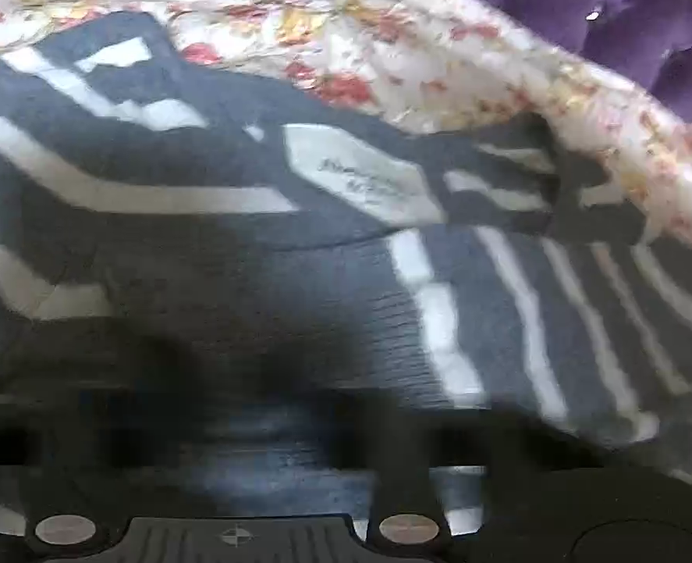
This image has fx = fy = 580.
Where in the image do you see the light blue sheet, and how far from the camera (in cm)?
Can't see any light blue sheet

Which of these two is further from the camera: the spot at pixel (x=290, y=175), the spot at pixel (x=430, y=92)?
spot at pixel (x=430, y=92)

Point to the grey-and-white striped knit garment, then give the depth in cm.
(x=163, y=189), 19.3 cm

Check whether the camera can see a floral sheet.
Yes

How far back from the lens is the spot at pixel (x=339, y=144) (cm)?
24.3

